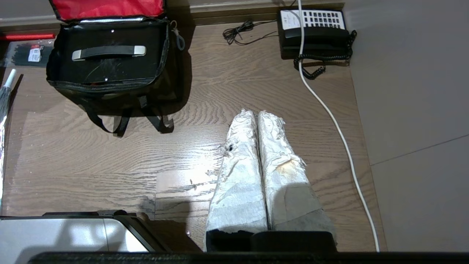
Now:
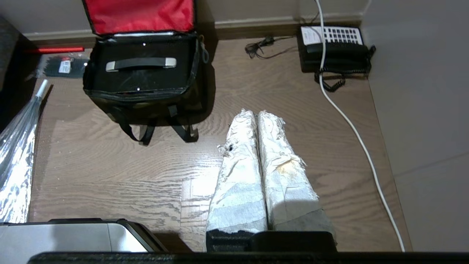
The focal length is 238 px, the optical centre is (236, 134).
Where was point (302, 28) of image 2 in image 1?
[282, 11]
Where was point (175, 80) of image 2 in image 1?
[144, 70]
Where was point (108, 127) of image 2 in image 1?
[81, 119]
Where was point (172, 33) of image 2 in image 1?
[141, 18]
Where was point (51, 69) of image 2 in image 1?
[20, 58]
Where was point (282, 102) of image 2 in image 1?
[260, 90]
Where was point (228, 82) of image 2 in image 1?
[204, 70]
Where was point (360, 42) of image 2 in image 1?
[342, 26]
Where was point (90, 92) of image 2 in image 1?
[55, 83]
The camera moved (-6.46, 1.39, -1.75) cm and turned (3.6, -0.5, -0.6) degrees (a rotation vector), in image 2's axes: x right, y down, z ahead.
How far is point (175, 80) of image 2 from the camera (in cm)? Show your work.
In image 1: (144, 70)
Lens distortion: small
With the camera's turn undone = (144, 70) rotated by (-3.6, 0.5, 0.6) degrees = (148, 85)
Parallax in x = 148 − 175 = -27 px
Pixels from centre = 148 − 236 = -88 px
Depth = (focal length × move right − pixels from centre × move ahead) ÷ parallax = (238 × (-6.46) − (-88) × (-1.75)) ÷ (-27) = (-1537.48 − 154) ÷ (-27) = -1691.48 ÷ (-27) = 62.6 cm
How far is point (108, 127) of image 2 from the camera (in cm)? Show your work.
In image 1: (81, 119)
Lens distortion: small
With the camera's turn undone = (81, 119) rotated by (-3.6, 0.5, 0.6) degrees = (84, 132)
Parallax in x = 84 − 108 = -24 px
Pixels from centre = 84 − 236 = -152 px
Depth = (focal length × move right − pixels from centre × move ahead) ÷ parallax = (238 × (-6.46) − (-152) × (-1.75)) ÷ (-24) = (-1537.48 − 266) ÷ (-24) = -1803.48 ÷ (-24) = 75.1 cm
